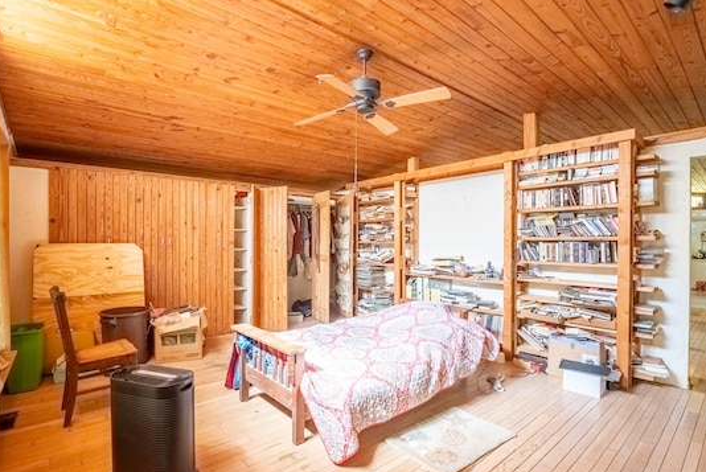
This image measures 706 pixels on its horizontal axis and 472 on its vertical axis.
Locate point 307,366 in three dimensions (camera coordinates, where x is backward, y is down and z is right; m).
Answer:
(-2.52, 0.91, -0.32)

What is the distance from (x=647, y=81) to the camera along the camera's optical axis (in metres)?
3.27

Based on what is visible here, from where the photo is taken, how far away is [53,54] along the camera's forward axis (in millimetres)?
2771

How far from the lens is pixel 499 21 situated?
2531 mm

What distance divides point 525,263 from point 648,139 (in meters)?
1.59

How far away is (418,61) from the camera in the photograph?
3.07 metres

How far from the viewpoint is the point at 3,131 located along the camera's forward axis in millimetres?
2868

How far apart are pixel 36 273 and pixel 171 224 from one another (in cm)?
142

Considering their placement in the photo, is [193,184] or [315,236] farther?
[315,236]

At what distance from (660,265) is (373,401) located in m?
3.04

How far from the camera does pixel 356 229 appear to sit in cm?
571

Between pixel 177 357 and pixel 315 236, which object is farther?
pixel 315 236

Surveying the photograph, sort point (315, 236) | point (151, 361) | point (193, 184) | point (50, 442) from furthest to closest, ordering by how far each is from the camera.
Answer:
point (315, 236) > point (193, 184) > point (151, 361) > point (50, 442)

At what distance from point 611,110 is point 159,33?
433 cm

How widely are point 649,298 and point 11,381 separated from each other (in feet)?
19.1

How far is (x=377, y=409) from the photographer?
92.0 inches

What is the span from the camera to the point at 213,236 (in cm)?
494

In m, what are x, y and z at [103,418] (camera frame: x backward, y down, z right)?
(-2.69, 1.37, -1.87)

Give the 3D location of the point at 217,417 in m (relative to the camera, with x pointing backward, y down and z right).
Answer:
(-2.74, 1.37, -1.03)

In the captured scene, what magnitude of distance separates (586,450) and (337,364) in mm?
1684

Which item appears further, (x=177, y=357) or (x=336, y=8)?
(x=177, y=357)

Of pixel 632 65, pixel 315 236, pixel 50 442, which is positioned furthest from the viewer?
pixel 315 236

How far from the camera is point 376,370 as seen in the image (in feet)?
8.17
